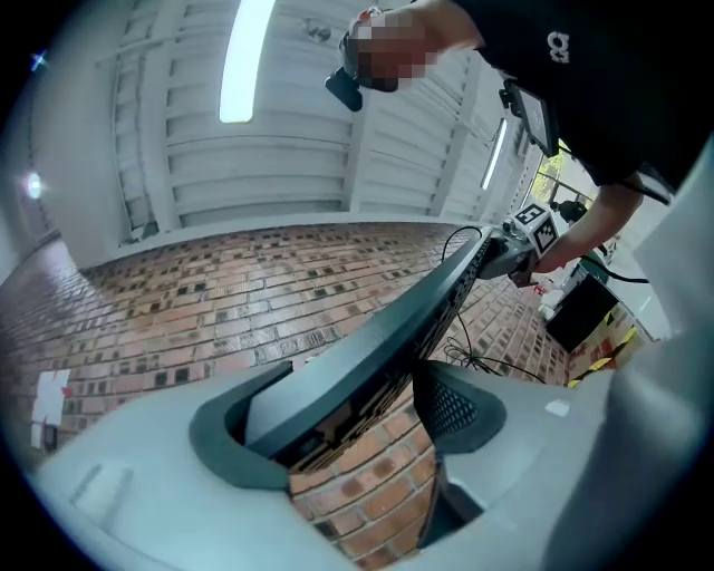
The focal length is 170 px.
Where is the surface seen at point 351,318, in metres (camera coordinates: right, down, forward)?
(-0.014, 0.129, 0.571)

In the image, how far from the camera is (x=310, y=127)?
1087 mm

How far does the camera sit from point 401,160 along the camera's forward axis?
5.534 ft

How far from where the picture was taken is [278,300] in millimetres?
573

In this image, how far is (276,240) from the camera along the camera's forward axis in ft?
2.966

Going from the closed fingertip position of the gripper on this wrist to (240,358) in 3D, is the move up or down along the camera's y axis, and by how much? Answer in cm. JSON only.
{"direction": "down", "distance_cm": 15.9}

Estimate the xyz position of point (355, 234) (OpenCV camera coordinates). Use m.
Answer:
(-0.004, -0.317, 1.127)

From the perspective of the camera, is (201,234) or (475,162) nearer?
(201,234)

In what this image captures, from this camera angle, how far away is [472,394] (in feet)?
0.210

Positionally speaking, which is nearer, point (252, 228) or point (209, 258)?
point (209, 258)

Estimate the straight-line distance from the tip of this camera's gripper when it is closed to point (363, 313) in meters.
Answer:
0.489

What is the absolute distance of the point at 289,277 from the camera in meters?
0.680

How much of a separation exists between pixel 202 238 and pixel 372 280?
1057 mm

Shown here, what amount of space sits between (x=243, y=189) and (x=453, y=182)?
103.64 inches

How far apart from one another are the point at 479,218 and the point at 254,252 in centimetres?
430.6

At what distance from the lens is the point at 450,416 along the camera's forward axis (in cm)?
7.3

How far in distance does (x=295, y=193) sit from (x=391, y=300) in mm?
1333

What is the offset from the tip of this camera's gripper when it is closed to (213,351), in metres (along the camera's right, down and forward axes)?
(-0.411, 0.148, 0.265)

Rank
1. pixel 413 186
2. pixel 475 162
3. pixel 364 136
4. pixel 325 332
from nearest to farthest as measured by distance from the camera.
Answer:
pixel 325 332 → pixel 364 136 → pixel 413 186 → pixel 475 162

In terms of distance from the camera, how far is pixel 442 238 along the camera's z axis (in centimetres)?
146.4

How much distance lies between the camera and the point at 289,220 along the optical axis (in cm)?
116.7

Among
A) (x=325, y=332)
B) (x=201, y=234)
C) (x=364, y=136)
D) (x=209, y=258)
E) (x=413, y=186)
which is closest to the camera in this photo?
(x=325, y=332)

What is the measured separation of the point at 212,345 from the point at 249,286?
27.0 cm

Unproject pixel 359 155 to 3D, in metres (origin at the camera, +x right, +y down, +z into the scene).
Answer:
(0.034, -1.115, 1.297)

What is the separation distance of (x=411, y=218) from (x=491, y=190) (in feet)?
9.316

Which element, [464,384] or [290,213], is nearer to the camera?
[464,384]

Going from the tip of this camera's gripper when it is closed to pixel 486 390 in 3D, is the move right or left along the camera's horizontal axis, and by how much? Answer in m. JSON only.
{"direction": "right", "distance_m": 0.054}
